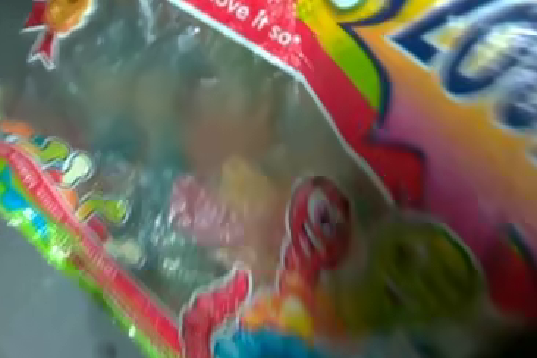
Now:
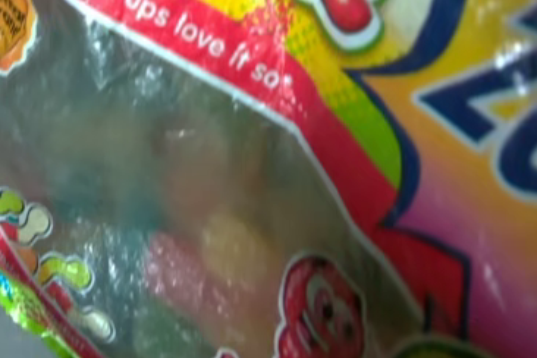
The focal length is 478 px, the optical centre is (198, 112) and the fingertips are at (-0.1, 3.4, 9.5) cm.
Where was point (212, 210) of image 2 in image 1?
[231, 150]
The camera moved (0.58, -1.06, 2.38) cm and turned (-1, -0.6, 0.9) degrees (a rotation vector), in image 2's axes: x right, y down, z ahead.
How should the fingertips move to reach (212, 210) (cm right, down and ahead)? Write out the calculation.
In image 1: (231, 150)
Lens distortion: small
Corrected for the turn = (231, 150) rotated by (1, 0.6, -0.9) degrees = (237, 141)
Shift in y = 141 − 210 = -69 px
Pixels from centre = 141 − 112 = 29 px
Depth = (focal length × move down − pixels from centre × move ahead) / shift = (478 × (-1.06) − 29 × 2.38) / (-69) = (-506.68 − 69.02) / (-69) = -575.7 / (-69) = 8.3 cm
Right of the camera = (x − centre x) × depth / focal length = (212 − 198) × 8.3 / 478 = 0.2 cm
Down from the camera = (y − centre y) × depth / focal length = (210 − 112) × 8.3 / 478 = 1.7 cm
From the fingertips = (right, down, depth) − fingertips = (0.2, 1.7, 8.3) − (-0.1, 3.4, 9.5) = (0.3, -1.7, -1.2) cm
Between the fingers? no
